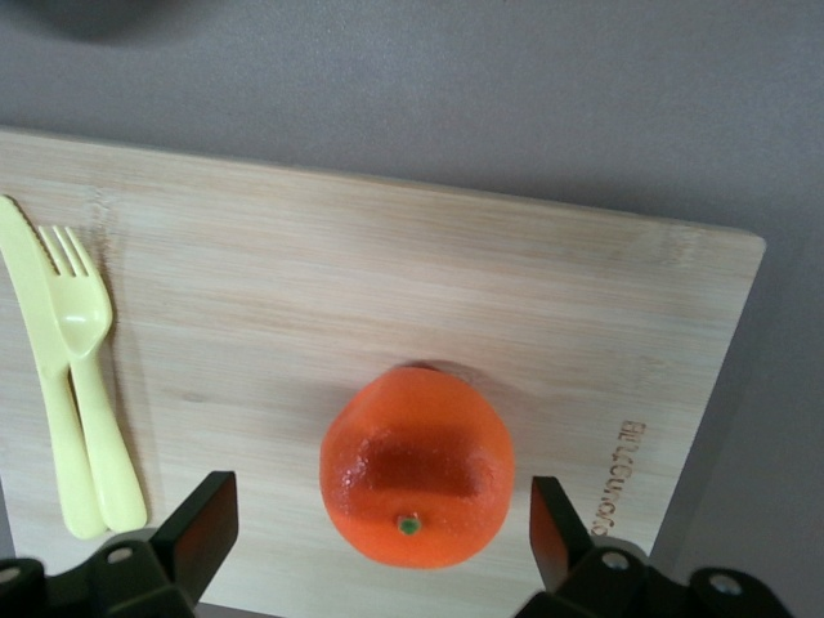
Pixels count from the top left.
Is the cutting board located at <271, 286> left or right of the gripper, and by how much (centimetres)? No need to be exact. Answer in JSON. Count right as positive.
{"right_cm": -5}
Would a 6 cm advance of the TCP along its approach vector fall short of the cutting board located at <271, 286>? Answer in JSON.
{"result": false}
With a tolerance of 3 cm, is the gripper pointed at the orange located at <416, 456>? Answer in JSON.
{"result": true}
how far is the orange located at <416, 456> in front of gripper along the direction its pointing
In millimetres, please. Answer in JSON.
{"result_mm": 6}
